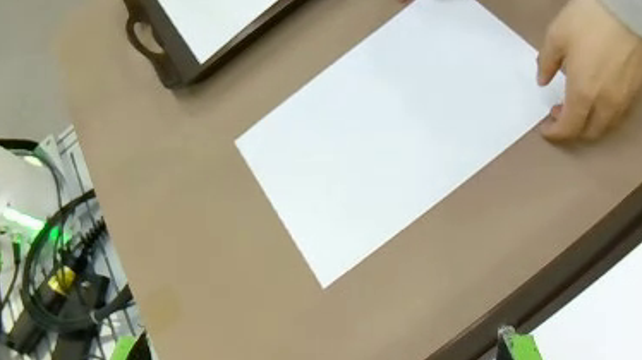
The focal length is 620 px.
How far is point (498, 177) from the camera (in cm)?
52.5
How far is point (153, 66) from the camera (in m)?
0.790
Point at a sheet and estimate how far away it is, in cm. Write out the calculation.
Location: (435, 95)
Opposite edges: (280, 215), (516, 32)
Size in pixels = sqrt((516 - 280)^2 + (215 - 32)^2) = 299 px
Physical size: about 29.5 cm
Distance from the camera = focal length * physical size / size in pixels = 620 * 29.5 / 299 = 61.2 cm
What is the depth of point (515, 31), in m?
0.582
